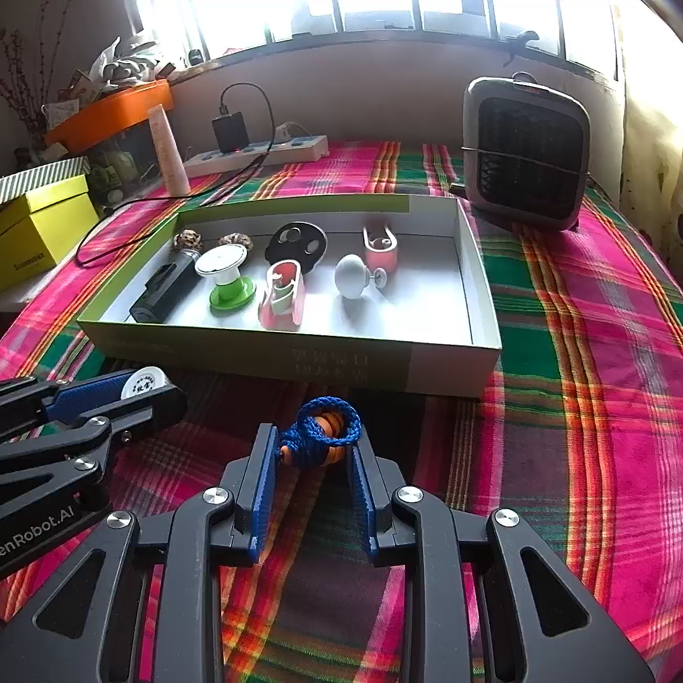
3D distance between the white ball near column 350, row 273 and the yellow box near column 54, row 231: 18.3 in
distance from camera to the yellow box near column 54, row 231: 13.9 in
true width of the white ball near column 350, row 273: 0.8 in
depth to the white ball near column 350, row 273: 7.0 in
